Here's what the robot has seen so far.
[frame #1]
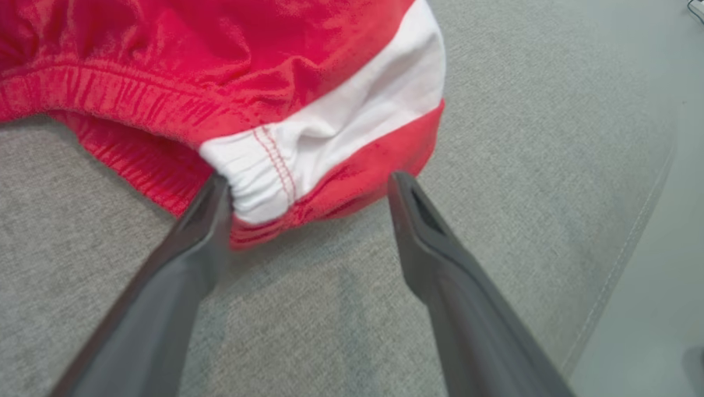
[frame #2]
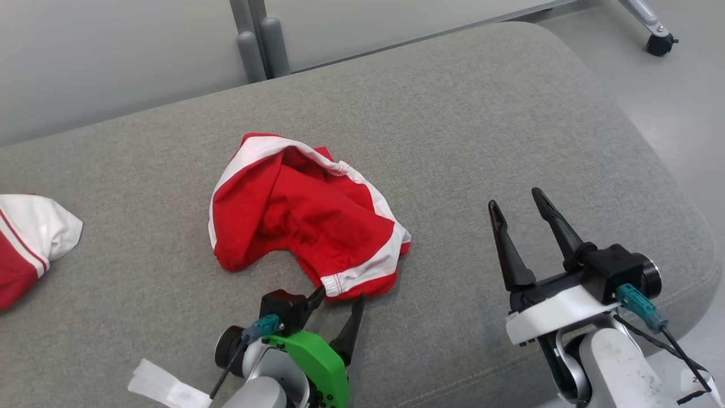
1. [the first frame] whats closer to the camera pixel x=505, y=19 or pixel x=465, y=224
The nearer one is pixel x=465, y=224.
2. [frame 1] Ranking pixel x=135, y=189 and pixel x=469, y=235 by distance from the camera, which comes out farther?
Pixel x=469, y=235.
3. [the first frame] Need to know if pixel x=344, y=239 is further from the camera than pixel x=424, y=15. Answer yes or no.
yes
